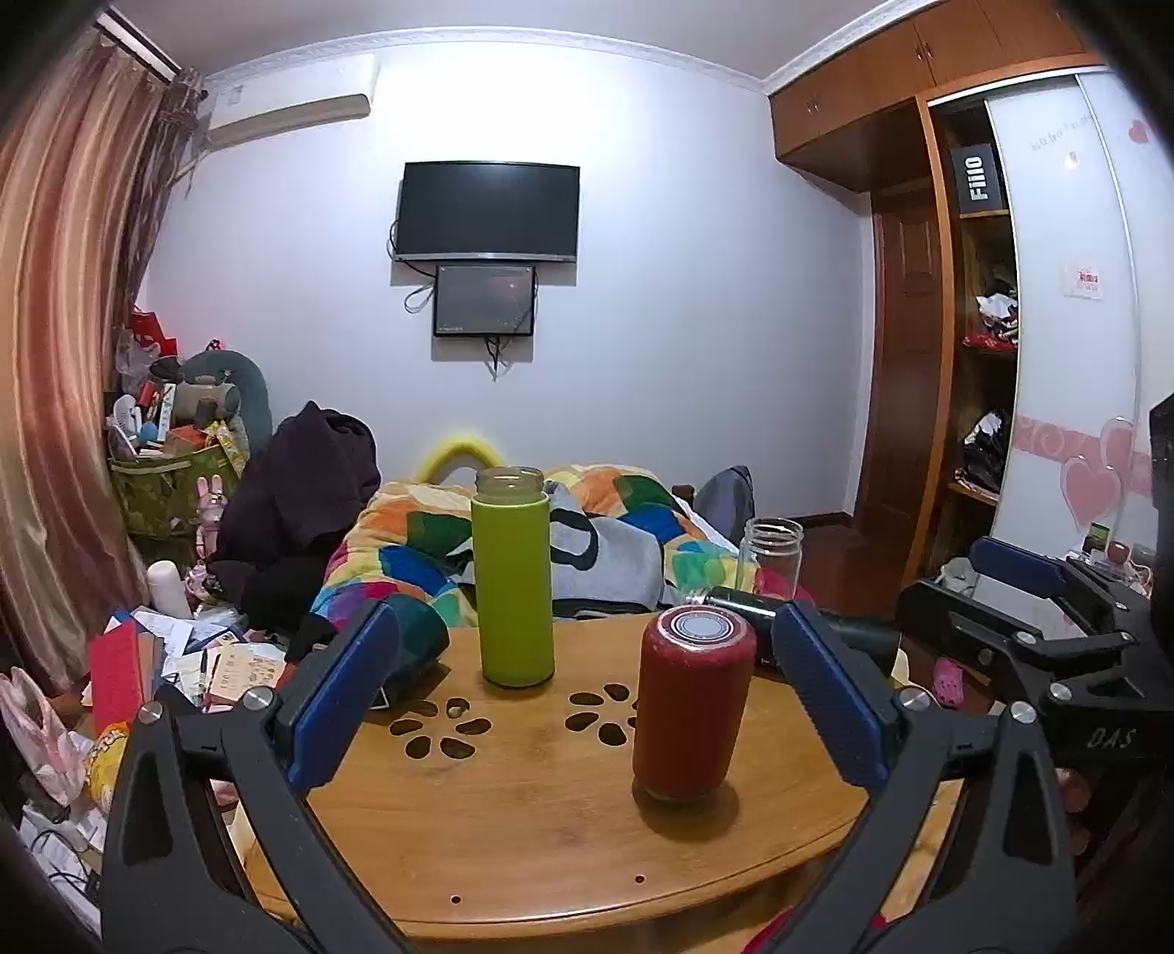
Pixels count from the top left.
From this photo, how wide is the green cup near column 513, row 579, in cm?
About 6.0cm across.
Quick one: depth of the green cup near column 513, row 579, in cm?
Around 33.5cm.
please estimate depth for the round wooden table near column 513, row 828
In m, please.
It's about 0.204m away.
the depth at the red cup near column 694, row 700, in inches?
7.7in from the camera.
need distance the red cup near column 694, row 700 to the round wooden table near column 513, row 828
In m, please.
About 0.139m, straight-line.
